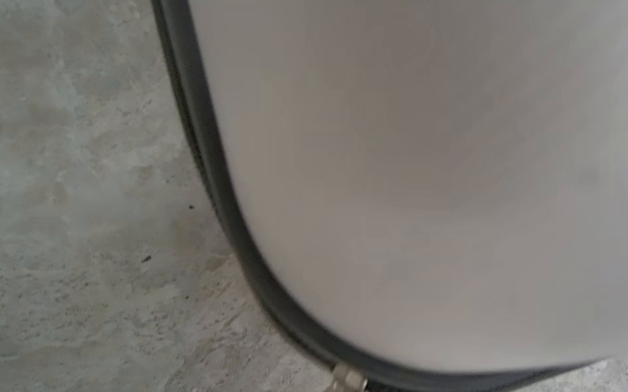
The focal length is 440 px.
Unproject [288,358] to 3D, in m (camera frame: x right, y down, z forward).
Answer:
(-0.010, 0.069, 0.203)

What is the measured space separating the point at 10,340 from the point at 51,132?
84mm

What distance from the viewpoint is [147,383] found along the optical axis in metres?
0.197

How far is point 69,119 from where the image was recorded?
232mm

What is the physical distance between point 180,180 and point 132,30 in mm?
77

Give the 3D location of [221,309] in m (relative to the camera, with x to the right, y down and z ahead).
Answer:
(-0.039, 0.048, 0.209)

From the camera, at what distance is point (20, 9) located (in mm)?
248

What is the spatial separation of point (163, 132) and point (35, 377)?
10.8 centimetres

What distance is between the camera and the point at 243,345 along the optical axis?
20.4cm

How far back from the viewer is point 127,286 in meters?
0.210

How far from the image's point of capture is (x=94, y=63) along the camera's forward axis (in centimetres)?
24.3

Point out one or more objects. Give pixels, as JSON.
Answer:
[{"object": "black fabric zipper band", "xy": [181, 41]}]

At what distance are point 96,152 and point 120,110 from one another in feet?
0.072

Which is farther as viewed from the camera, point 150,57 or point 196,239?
point 150,57

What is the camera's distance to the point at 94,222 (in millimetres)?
218

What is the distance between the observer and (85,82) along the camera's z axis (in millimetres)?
239
